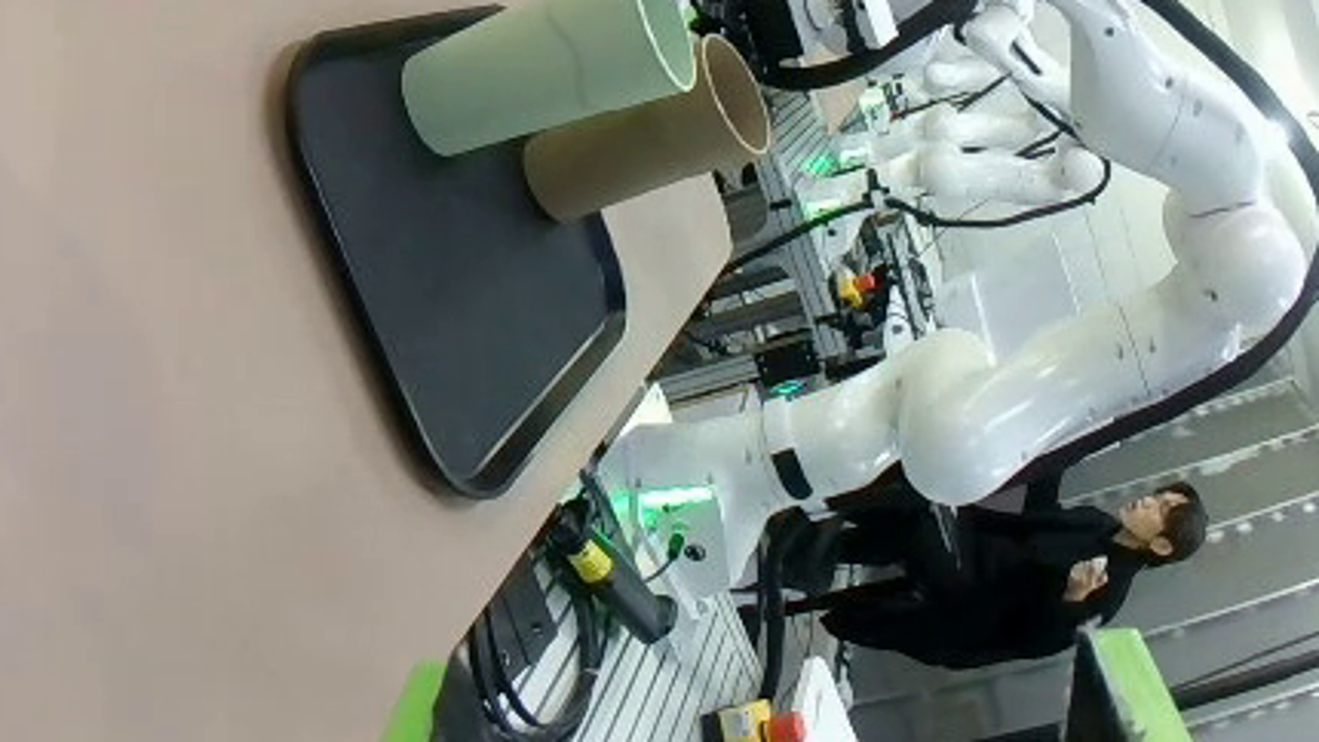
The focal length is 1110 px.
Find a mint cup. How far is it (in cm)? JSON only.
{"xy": [602, 44], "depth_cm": 58.3}
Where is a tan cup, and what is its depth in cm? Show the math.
Pixel: (596, 164)
Opposite edges: (534, 195), (756, 84)
Size in the image = √((756 - 534)² + (195 - 84)²) = 248 px
Physical size ≈ 17.2 cm
Depth = focal length × physical size / size in the image = 1110 × 17.2 / 248 = 77.0 cm
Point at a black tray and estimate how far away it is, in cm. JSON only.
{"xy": [486, 302], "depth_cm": 66.2}
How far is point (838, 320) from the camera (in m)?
2.599
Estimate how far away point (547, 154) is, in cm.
75.3
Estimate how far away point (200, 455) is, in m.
0.401
